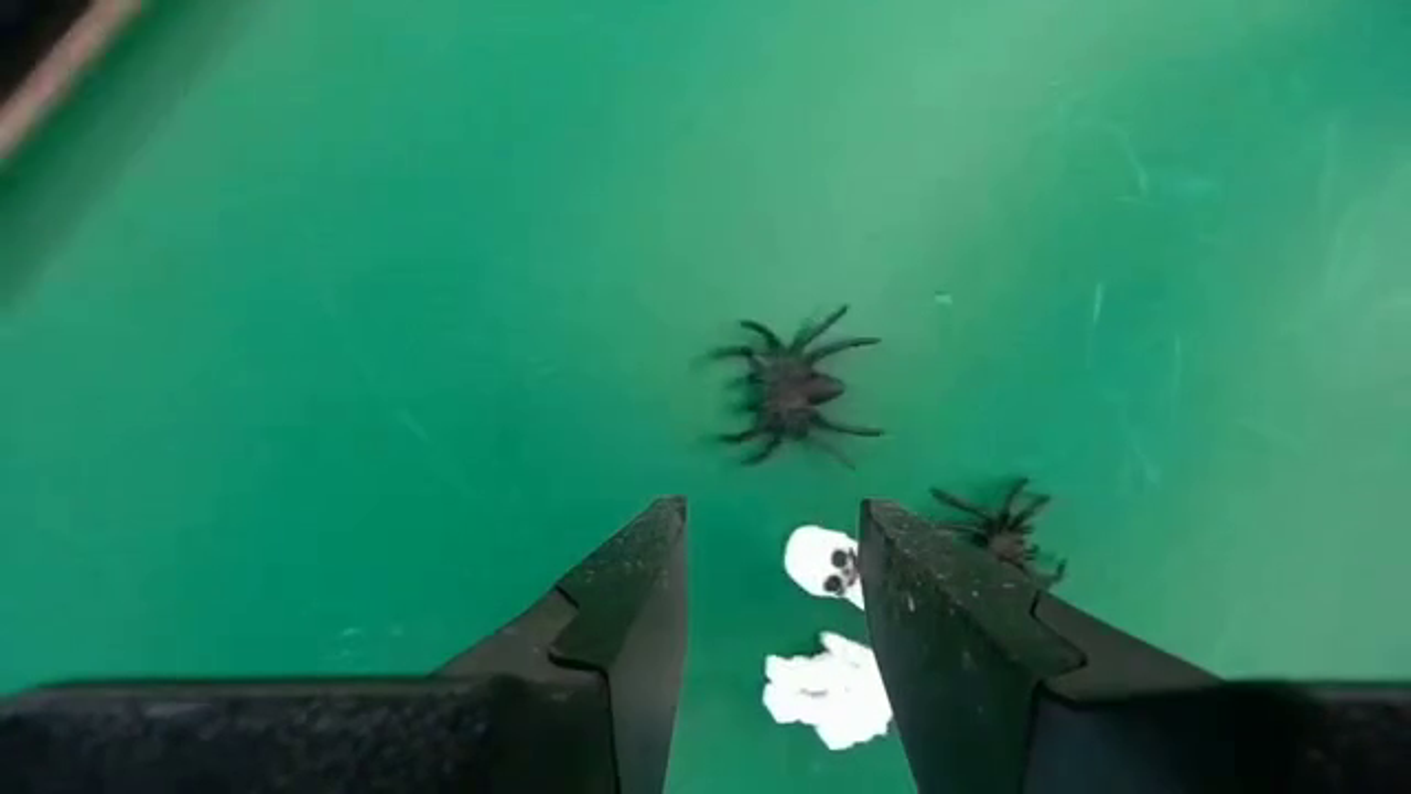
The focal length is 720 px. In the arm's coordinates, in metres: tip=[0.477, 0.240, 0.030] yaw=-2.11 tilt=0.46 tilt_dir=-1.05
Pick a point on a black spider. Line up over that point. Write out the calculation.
Black spider: at (785, 384)
Spot straight below the gripper: (738, 513)
Gap right in the image: about 0.009 m
Gap up in the image: about 0.024 m
Image right, in the arm's axes = (cos(yaw), sin(yaw)) = (cos(-2.11), sin(-2.11)) = (-0.513, -0.858)
Image up, in the arm's axes = (-sin(yaw), cos(yaw)) = (0.858, -0.513)
Move = gap right * image right + gap up * image up = 0.009 * (-0.513, -0.858) + 0.024 * (0.858, -0.513) = (0.016, -0.020) m
Goal = tip + move = (0.477, 0.240) + (0.016, -0.020) = (0.493, 0.220) m
Distance to move = sqrt(0.016^2 + (-0.020)^2) = 0.026 m
Lined up before moving (within 0.02 m)? 0.026 >= 0.02, so no
